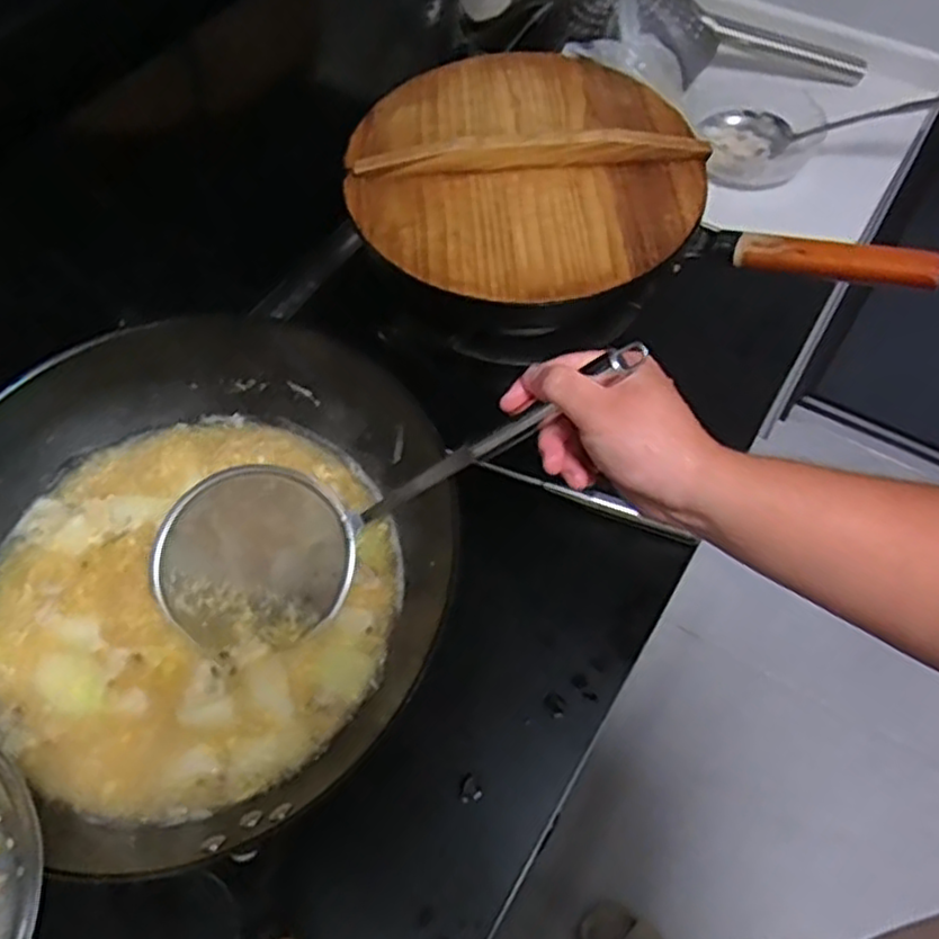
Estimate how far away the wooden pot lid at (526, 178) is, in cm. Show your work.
Edges: (343, 181), (706, 181)
Actual size ~ 31.6 cm
Apparent size = 706 - 343 = 363 px
Focal length ~ 780 px
Depth = focal length * actual size / apparent size = 780 * 31.6 / 363 = 67.9 cm
